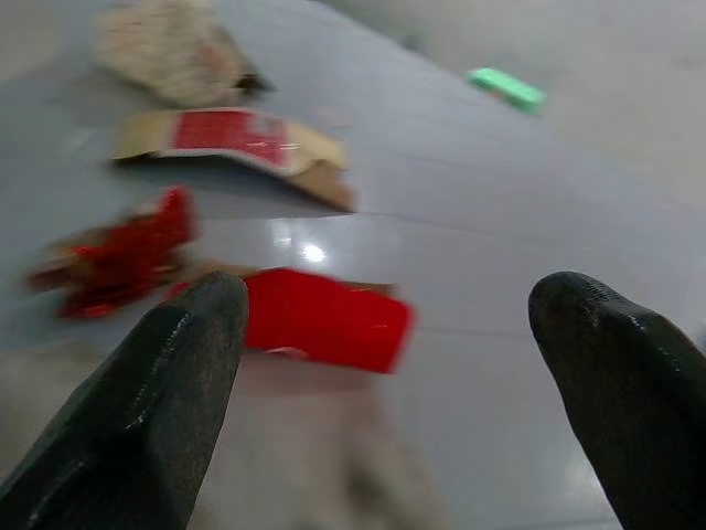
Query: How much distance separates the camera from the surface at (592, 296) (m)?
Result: 0.084 metres
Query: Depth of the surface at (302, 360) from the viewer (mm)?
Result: 206 millimetres
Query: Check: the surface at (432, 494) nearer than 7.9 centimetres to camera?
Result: No
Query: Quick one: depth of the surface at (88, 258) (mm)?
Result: 184 millimetres
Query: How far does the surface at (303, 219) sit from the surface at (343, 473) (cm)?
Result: 17.4 centimetres
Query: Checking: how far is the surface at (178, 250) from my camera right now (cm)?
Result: 23.3 centimetres
